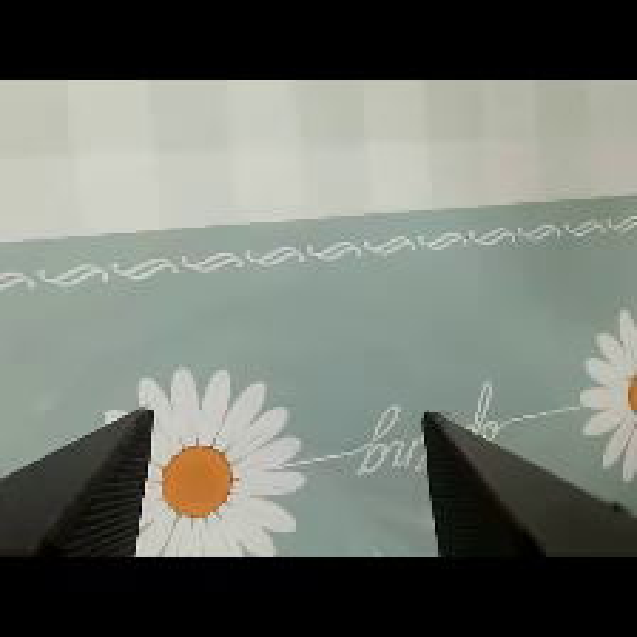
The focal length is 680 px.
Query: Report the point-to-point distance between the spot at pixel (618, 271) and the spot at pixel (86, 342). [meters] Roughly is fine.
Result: 0.34 metres.
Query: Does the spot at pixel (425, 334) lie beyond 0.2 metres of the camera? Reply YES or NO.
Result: YES.
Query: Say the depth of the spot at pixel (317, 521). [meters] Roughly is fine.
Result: 0.39 metres.
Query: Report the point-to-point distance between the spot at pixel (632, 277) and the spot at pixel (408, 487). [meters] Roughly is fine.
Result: 0.21 metres.
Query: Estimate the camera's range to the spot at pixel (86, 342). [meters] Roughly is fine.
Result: 0.34 metres.
